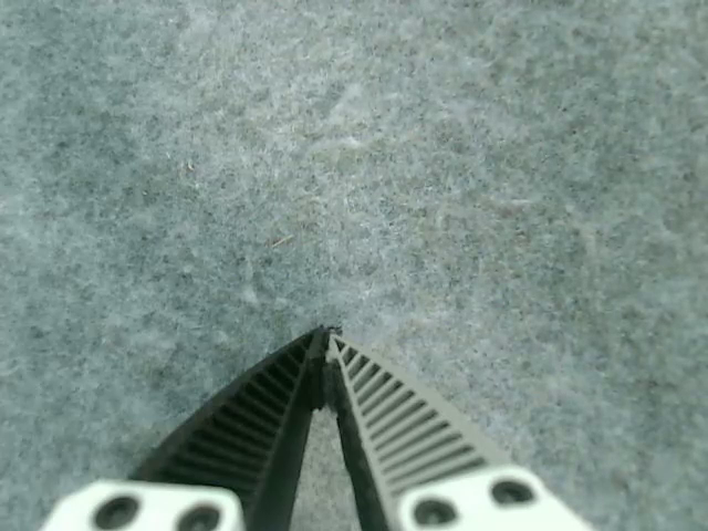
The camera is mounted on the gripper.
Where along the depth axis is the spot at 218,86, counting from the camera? 0.144 metres.
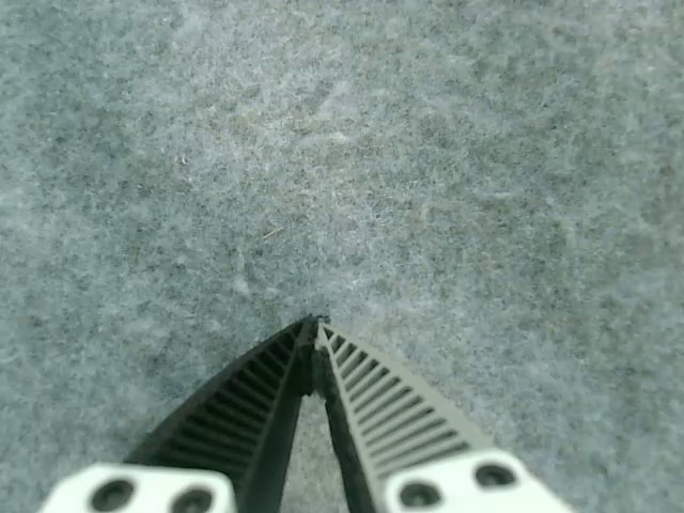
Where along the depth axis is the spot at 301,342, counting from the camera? 0.116 metres.
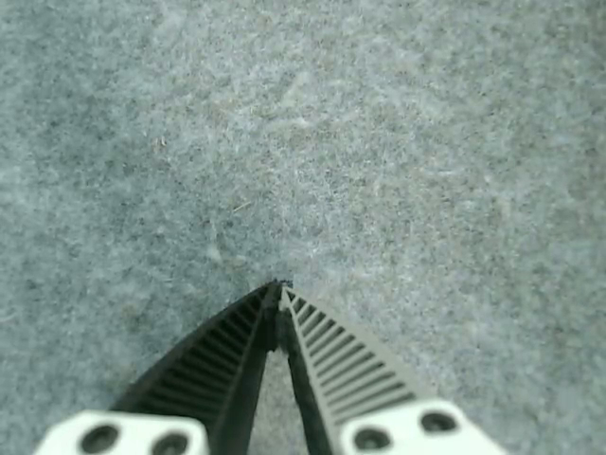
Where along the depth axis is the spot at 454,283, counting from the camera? 0.135 metres.
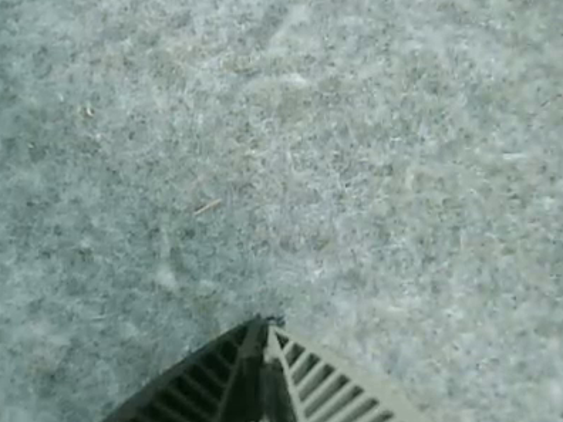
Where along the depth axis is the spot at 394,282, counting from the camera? 0.135 metres.
